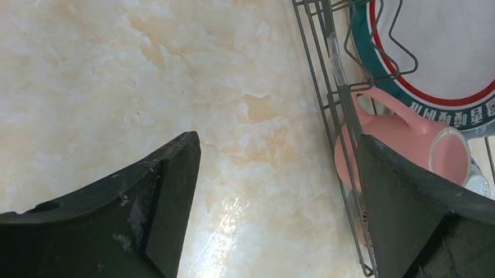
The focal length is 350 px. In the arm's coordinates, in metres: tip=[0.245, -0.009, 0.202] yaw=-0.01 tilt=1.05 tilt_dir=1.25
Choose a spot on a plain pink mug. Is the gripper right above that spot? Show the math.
Plain pink mug: at (422, 139)
Spot straight below the gripper: (175, 138)
Gap right in the image ≈ 0.175 m
Gap up in the image ≈ 0.001 m
Image right, in the arm's axes = (cos(yaw), sin(yaw)) = (cos(-0.01), sin(-0.01)) = (1.000, -0.010)
Image up, in the arm's axes = (-sin(yaw), cos(yaw)) = (0.010, 1.000)
Move = gap right × image right + gap up × image up = 0.175 × (1.000, -0.010) + 0.001 × (0.010, 1.000) = (0.175, -0.001) m
Target = tip + move = (0.245, -0.009) + (0.175, -0.001) = (0.420, -0.010) m
Length of the move = √(0.175² + (-0.001)²) = 0.175 m
Lined up (within 0.02 m)? 0.175 ≥ 0.02, so no
